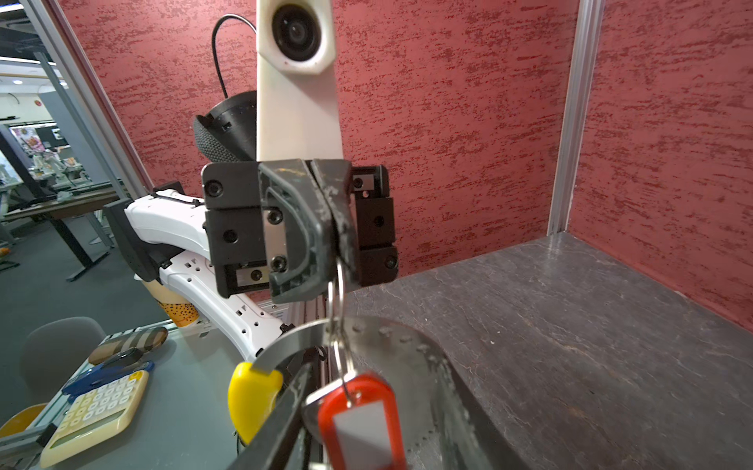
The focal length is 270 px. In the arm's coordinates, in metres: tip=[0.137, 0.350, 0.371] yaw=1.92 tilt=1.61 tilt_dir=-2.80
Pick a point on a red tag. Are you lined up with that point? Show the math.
Red tag: pixel (358, 427)
Where the gripper would land if lowered vertically: (368, 378)
Error right in the picture ≈ -0.001 m
Error up in the picture ≈ -0.021 m
Picture right, in the arm's axes = (cos(yaw), sin(yaw)) = (cos(1.92), sin(1.92)) = (-0.342, 0.940)
Picture up, in the arm's axes = (-sin(yaw), cos(yaw)) = (-0.940, -0.342)
Move = error right × picture right + error up × picture up = -0.001 × (-0.342, 0.940) + (-0.021) × (-0.940, -0.342) = (0.020, 0.006) m
New position = tip + move = (0.137, 0.350) + (0.020, 0.006) = (0.157, 0.356) m
Length of the move = √(0.020² + 0.006²) = 0.021 m
Lined up (within 0.02 m)? 0.021 ≥ 0.02, so no
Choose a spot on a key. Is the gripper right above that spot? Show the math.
Key: pixel (312, 410)
Where the gripper would land if lowered vertically: (368, 378)
Error right in the picture ≈ -0.015 m
Error up in the picture ≈ -0.017 m
Picture right, in the arm's axes = (cos(yaw), sin(yaw)) = (cos(1.92), sin(1.92)) = (-0.342, 0.940)
Picture up, in the arm's axes = (-sin(yaw), cos(yaw)) = (-0.940, -0.342)
Move = error right × picture right + error up × picture up = -0.015 × (-0.342, 0.940) + (-0.017) × (-0.940, -0.342) = (0.021, -0.008) m
New position = tip + move = (0.137, 0.350) + (0.021, -0.008) = (0.158, 0.342) m
Length of the move = √(0.021² + (-0.008)²) = 0.022 m
Lined up (within 0.02 m)? 0.022 ≥ 0.02, so no
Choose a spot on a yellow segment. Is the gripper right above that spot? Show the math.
Yellow segment: pixel (252, 398)
Where the gripper would land if lowered vertically: (368, 378)
Error right in the picture ≈ -0.047 m
Error up in the picture ≈ 0.003 m
Picture right, in the arm's axes = (cos(yaw), sin(yaw)) = (cos(1.92), sin(1.92)) = (-0.342, 0.940)
Picture up, in the arm's axes = (-sin(yaw), cos(yaw)) = (-0.940, -0.342)
Move = error right × picture right + error up × picture up = -0.047 × (-0.342, 0.940) + 0.003 × (-0.940, -0.342) = (0.013, -0.045) m
New position = tip + move = (0.137, 0.350) + (0.013, -0.045) = (0.150, 0.305) m
Length of the move = √(0.013² + (-0.045)²) = 0.047 m
Lined up (within 0.02 m)? 0.047 ≥ 0.02, so no
